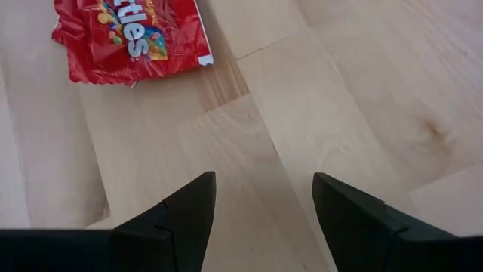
> In the wrist view, how should the gripper be shifted to sit in line with the red candy pack at <133, 41>? In cm, please. Positive means right and up.
(-6.8, 5.8)
> distance from camera to the red candy pack at <133, 41>? In cm, please.
12.5
